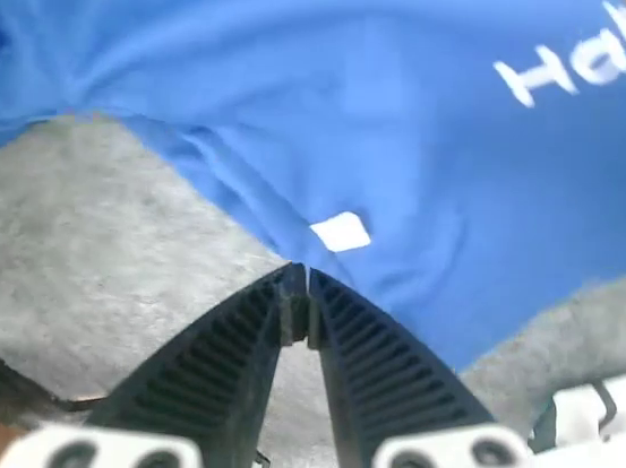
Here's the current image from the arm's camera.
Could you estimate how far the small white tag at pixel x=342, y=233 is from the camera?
202 millimetres
